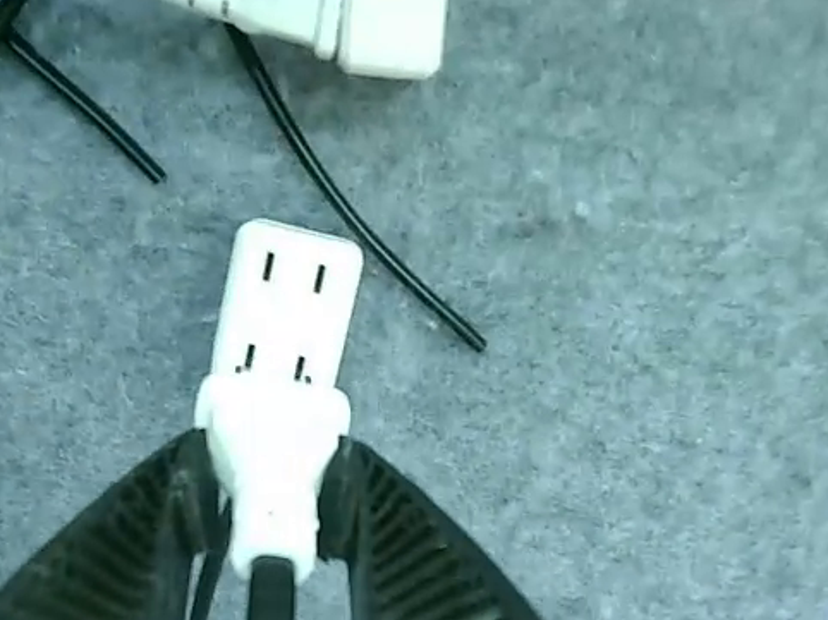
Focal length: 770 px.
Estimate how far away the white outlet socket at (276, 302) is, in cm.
17.2
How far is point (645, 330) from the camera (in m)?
0.192
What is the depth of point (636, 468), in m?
0.200
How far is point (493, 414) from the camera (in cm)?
19.9
